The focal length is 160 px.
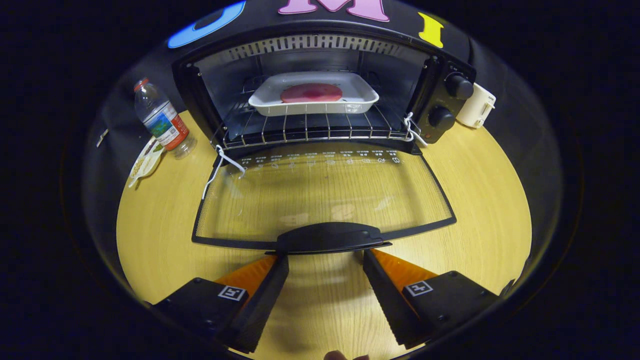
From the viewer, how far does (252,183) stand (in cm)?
18.2

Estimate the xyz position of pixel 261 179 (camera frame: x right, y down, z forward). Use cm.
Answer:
(-7.5, -1.0, 18.5)

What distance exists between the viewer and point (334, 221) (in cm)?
16.5

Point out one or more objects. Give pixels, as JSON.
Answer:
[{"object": "toaster oven", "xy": [320, 85]}, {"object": "glass door", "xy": [320, 200]}, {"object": "door handle", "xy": [330, 236]}]

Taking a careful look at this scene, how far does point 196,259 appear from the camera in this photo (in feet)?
0.418

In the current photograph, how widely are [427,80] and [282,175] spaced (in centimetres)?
21.3

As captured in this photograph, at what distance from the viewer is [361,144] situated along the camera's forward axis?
22.4 centimetres

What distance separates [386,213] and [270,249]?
130 mm

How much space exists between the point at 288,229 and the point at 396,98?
0.782 feet

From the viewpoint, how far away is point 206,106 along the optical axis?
0.122 m

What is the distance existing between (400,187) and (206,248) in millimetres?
247

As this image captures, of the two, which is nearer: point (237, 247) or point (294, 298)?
point (294, 298)

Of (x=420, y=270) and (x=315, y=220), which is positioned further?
(x=315, y=220)

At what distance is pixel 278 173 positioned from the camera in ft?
0.626

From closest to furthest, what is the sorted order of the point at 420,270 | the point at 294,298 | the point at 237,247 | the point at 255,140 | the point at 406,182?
1. the point at 420,270
2. the point at 294,298
3. the point at 237,247
4. the point at 255,140
5. the point at 406,182

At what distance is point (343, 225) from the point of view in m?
0.145

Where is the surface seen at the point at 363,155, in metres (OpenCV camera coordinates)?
(0.052, -0.048, 0.213)

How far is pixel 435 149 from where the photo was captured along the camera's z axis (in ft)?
0.764
